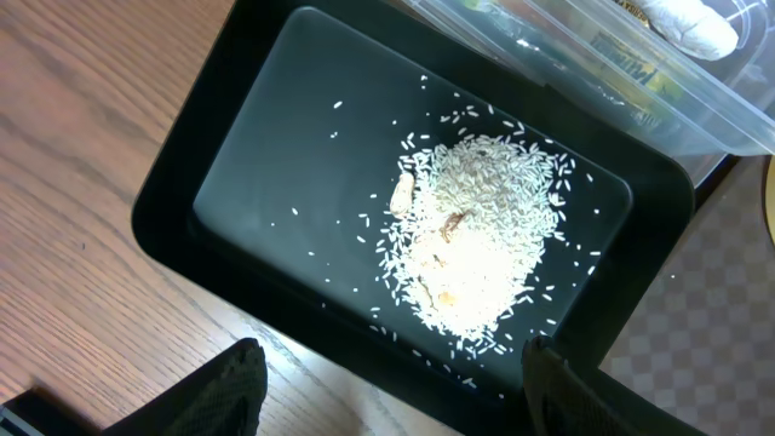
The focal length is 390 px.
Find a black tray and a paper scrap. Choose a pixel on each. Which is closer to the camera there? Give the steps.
Black tray: at (268, 158), depth: about 25.4 cm
Paper scrap: at (688, 22), depth: about 20.7 cm
Comparison: 20.7 < 25.4
Answer: paper scrap
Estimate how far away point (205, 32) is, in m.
0.254
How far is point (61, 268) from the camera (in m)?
0.269
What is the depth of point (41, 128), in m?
0.263
